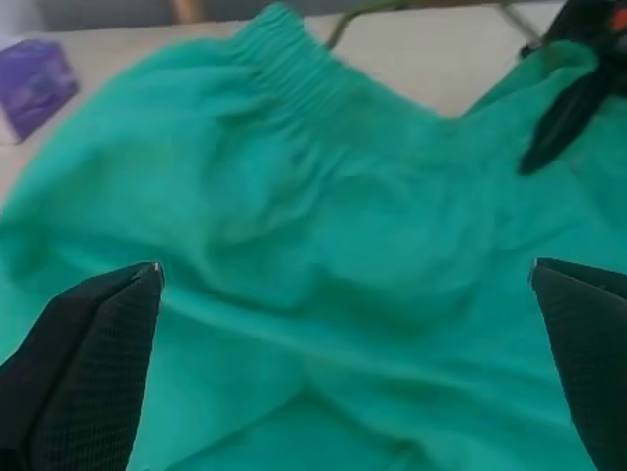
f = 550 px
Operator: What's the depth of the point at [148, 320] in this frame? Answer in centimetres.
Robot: It's 9.6 centimetres away.
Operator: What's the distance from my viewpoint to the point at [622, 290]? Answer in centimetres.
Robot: Maybe 8.1 centimetres.
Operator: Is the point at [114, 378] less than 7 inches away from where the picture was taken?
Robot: Yes.
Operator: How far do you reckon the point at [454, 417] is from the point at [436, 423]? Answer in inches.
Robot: My estimate is 0.3 inches.
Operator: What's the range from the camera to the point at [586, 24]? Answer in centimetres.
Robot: It's 28.0 centimetres away.
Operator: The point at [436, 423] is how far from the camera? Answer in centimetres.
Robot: I'd estimate 25.0 centimetres.
